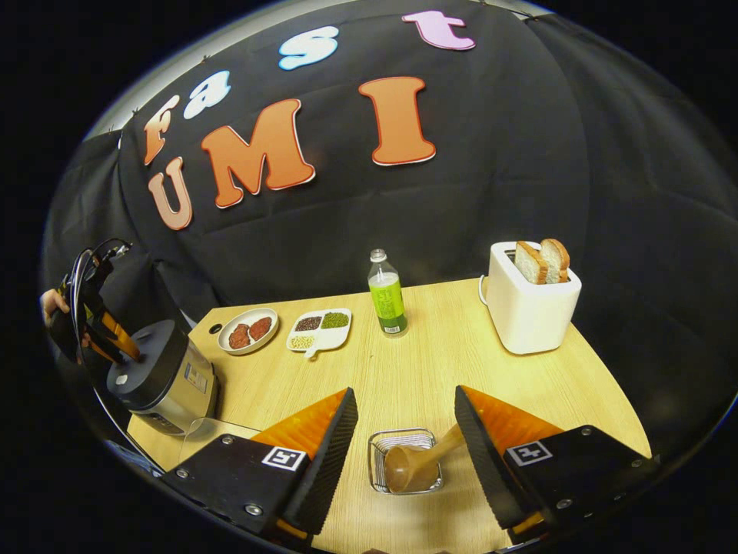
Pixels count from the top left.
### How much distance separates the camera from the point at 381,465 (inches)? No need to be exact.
9 inches.

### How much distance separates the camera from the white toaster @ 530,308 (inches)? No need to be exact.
13 inches.

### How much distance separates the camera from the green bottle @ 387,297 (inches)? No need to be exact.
19 inches.

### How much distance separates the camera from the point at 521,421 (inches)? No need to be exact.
3 inches.

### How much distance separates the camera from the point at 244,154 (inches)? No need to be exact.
23 inches.

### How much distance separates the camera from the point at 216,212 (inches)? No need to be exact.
28 inches.

